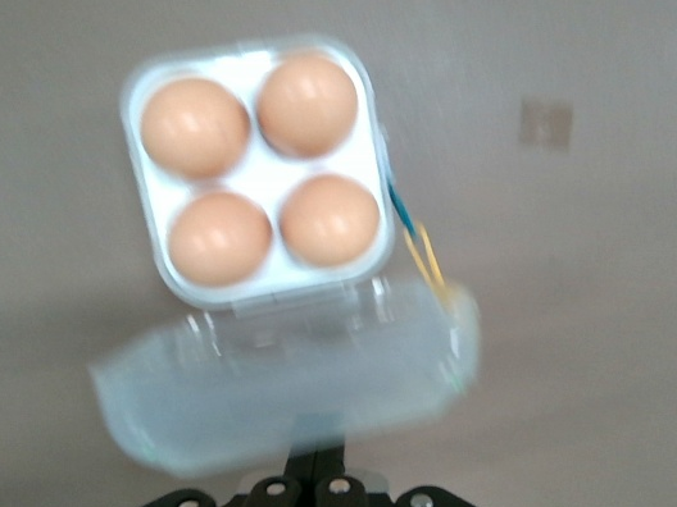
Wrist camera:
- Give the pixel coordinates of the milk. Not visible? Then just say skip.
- skip
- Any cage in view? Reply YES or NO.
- NO
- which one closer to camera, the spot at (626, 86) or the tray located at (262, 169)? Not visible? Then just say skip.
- The tray located at (262, 169) is closer.
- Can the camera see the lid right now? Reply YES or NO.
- YES
